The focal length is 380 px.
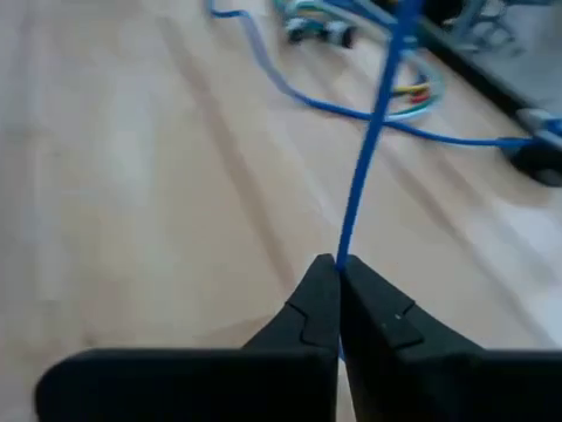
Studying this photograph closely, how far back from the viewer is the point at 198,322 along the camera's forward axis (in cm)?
15.5

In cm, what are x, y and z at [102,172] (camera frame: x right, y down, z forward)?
(-9.1, -2.0, 19.9)

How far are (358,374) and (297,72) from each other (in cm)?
29.3

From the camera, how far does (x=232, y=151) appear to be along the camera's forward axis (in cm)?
23.5

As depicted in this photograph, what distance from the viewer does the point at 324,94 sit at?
12.36 inches

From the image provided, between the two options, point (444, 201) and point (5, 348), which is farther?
point (444, 201)

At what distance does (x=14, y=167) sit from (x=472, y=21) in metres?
3.58

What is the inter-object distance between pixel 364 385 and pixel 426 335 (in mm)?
23

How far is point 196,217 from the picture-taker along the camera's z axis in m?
0.19

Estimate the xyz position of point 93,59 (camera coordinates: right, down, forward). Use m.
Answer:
(-0.131, -0.106, 0.268)

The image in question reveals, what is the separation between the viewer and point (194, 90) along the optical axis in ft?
0.89

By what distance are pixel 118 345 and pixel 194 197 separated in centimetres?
8.3

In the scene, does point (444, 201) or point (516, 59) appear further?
point (516, 59)

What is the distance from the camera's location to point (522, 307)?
0.20 m

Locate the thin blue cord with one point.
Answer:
(363,165)

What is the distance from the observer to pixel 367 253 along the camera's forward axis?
202 mm

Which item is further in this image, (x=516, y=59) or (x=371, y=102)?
(x=516, y=59)

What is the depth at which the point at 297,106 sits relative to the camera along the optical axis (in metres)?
0.29
